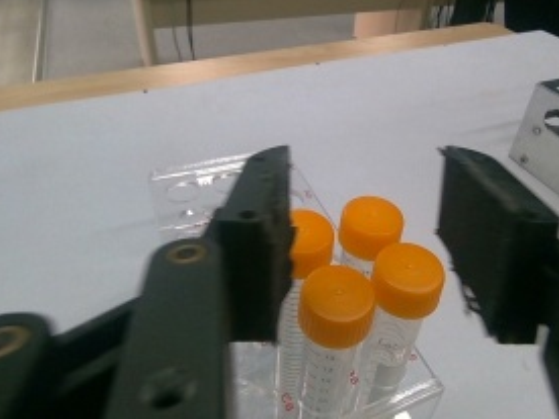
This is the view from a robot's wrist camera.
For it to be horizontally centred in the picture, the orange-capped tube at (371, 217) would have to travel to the left.
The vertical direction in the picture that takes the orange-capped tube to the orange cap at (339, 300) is down.
